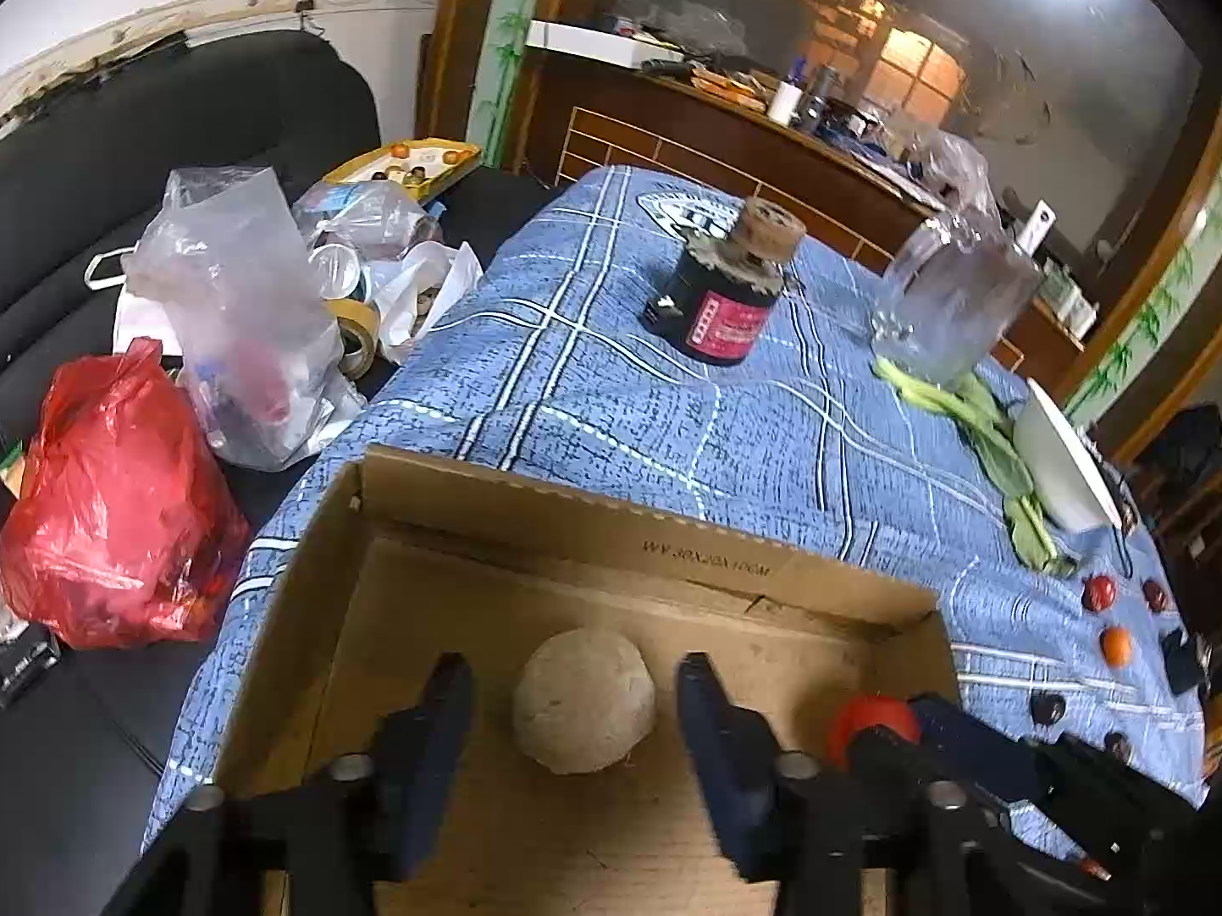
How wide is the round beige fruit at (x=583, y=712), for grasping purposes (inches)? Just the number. 1.3
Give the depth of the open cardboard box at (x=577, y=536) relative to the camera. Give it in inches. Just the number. 5.7
